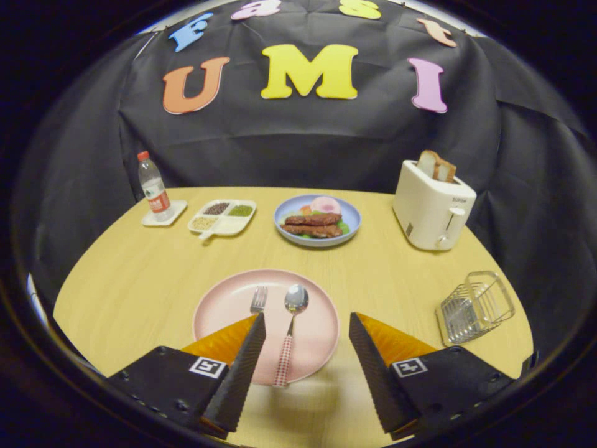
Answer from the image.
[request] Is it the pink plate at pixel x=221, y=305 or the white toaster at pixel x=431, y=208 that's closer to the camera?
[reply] pink plate
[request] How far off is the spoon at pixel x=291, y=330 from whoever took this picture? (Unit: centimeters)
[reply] 24
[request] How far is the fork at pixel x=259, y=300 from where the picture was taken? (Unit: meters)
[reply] 0.29
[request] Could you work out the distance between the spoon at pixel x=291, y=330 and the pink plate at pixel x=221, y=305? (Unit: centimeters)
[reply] 12
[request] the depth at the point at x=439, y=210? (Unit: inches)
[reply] 13
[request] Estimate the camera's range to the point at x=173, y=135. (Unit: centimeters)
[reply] 65
